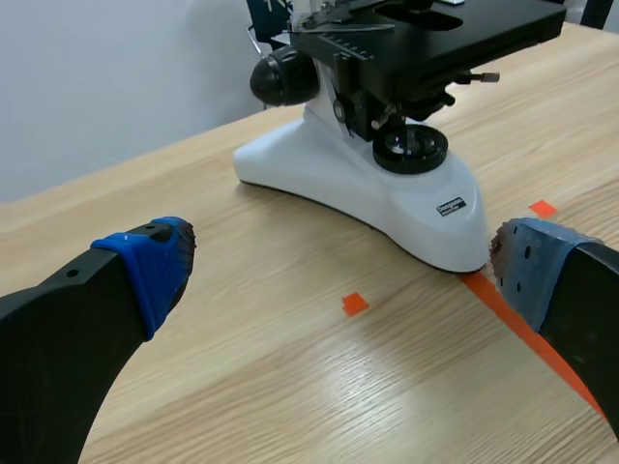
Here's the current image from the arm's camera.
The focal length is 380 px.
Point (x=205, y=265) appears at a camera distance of thirty-eight centimetres.
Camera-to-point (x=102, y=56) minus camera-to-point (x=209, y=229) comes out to eighty centimetres.
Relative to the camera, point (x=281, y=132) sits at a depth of forty-three centimetres.
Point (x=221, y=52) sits one hundred forty-five centimetres from the camera.
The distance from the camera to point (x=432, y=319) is thirty centimetres.
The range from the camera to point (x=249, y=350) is thirty-one centimetres.
